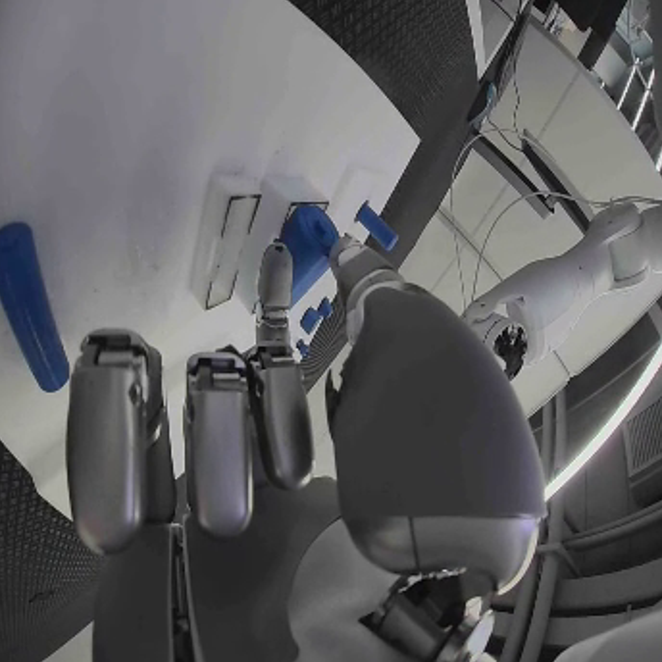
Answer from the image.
Estimate how far from the lens the spot at (520, 179) is. -> 65.6 centimetres
Estimate how far from the lens the spot at (483, 68) is. -> 33.0 centimetres
Estimate how far from the lens the spot at (143, 305) is. -> 9.8 centimetres
Estimate how far from the lens the spot at (333, 43) is. -> 9.5 centimetres
Estimate how far from the lens the spot at (358, 58) is. -> 11.5 centimetres
Estimate how far from the lens the spot at (432, 274) is. -> 146.0 centimetres
